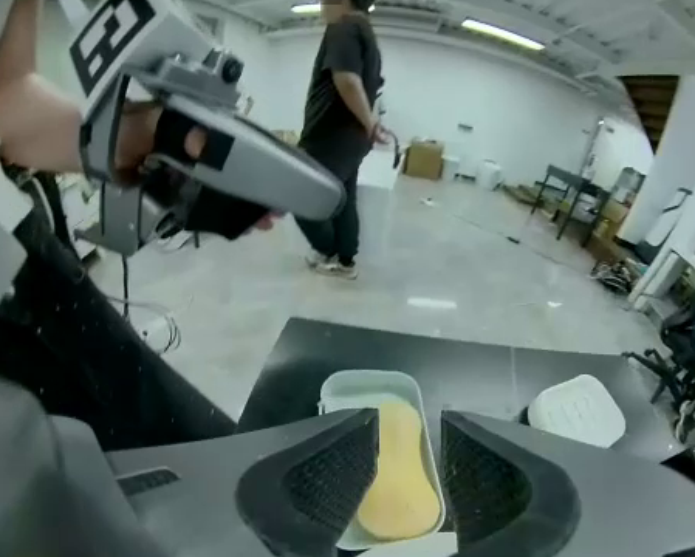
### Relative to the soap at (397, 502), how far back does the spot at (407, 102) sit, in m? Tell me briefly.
By about 3.79 m.

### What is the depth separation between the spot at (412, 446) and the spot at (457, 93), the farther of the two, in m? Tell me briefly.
Around 3.38 m, I think.

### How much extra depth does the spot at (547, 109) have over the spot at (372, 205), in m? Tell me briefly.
The spot at (547, 109) is farther by 1.50 m.

